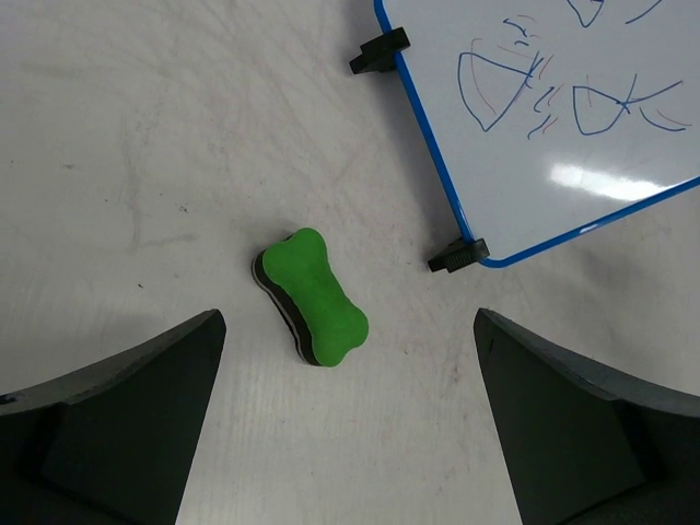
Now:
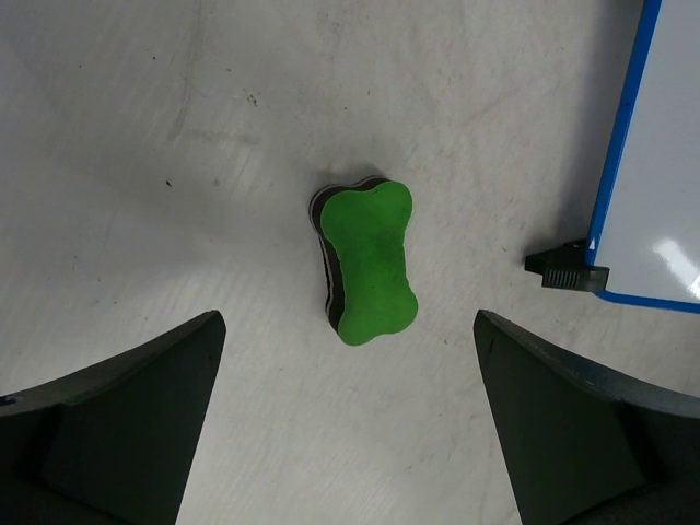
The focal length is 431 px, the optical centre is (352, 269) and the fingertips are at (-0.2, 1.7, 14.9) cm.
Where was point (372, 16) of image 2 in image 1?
[243, 137]
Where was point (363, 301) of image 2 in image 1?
[323, 324]
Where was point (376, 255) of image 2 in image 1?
[316, 284]
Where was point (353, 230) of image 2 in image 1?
[291, 268]
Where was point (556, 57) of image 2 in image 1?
[370, 130]
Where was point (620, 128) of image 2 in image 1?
[434, 151]
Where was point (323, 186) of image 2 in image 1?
[255, 254]
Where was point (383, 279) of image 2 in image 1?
[329, 302]
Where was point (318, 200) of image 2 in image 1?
[257, 261]
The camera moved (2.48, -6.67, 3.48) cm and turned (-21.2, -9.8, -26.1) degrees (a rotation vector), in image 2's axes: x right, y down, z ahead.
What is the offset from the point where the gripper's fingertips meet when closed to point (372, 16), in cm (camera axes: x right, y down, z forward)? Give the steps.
In image 1: (243, 137)
Lens distortion: small
Corrected for the turn = (243, 137) rotated by (21.2, 9.8, 26.1) degrees = (425, -88)
Shift in y = -88 - 16 = -104 px
Pixels from centre = -88 - 269 = -357 px
Depth = (focal length × move down - pixels from centre × move ahead) / shift = (431 × (-6.67) - (-357) × 3.48) / (-104) = (-2874.77 - (-1242.36)) / (-104) = -1632.41 / (-104) = 15.7 cm
Right of the camera = (x - centre x) × depth / focal length = (372 - 352) × 15.7 / 431 = 0.7 cm
Down from the camera = (y - centre y) × depth / focal length = (16 - 269) × 15.7 / 431 = -9.2 cm
From the fingertips = (right, down, depth) - fingertips = (0.7, -9.2, 15.7) - (-0.2, 1.7, 14.9) = (0.9, -10.9, 0.8) cm
If I closed now, would that point be between the fingertips? no
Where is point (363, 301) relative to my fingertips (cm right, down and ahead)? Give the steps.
In image 1: (323, 324)
Lens distortion: small
Corrected for the turn = (323, 324) rotated by (21.2, 9.8, 26.1) degrees = (410, 165)
Shift in y = 165 - 301 = -136 px
Pixels from centre = 165 - 269 = -104 px
Depth = (focal length × move down - pixels from centre × move ahead) / shift = (431 × (-6.67) - (-104) × 3.48) / (-136) = (-2874.77 - (-361.92)) / (-136) = -2512.85 / (-136) = 18.5 cm
Right of the camera = (x - centre x) × depth / focal length = (363 - 352) × 18.5 / 431 = 0.5 cm
Down from the camera = (y - centre y) × depth / focal length = (301 - 269) × 18.5 / 431 = 1.4 cm
From the fingertips = (right, down, depth) - fingertips = (0.5, 1.4, 18.5) - (-0.2, 1.7, 14.9) = (0.7, -0.3, 3.6) cm
If I closed now, would that point be between the fingertips? no
